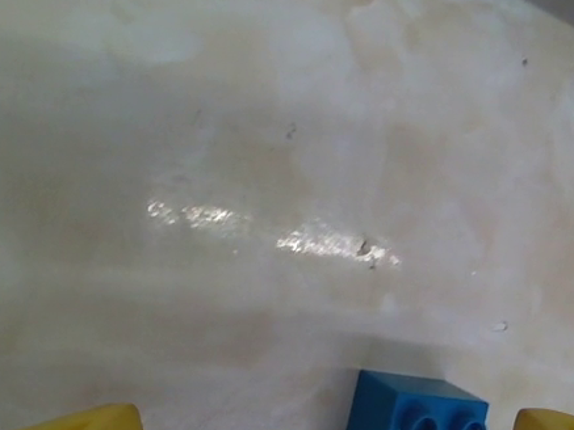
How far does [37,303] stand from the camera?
4.44 inches

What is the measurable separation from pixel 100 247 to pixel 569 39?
0.156 meters

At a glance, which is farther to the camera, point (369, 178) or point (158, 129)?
point (369, 178)

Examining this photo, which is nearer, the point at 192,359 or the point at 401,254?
the point at 192,359

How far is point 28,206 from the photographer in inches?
4.39

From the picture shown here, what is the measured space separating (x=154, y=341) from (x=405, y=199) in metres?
0.076

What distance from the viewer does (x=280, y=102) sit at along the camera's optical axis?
0.429 ft

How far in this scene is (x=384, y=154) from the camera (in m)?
0.142

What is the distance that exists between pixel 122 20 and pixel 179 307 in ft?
0.214

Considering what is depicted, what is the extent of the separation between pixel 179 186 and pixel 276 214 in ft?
0.081

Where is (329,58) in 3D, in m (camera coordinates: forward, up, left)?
(0.135, 0.040, -0.011)

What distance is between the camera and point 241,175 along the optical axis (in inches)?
5.03

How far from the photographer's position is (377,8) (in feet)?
0.457

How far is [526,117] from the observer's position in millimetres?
160

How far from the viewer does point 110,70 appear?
0.116 m

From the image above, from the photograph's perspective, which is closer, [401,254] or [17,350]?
[17,350]

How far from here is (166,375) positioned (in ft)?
0.404

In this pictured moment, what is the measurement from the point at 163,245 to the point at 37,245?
0.085 feet

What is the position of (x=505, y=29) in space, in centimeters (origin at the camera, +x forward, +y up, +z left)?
(15.5, 5.6, -6.6)

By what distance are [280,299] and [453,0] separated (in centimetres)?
9.8

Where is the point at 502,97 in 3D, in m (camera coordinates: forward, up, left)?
(0.156, 0.036, -0.066)
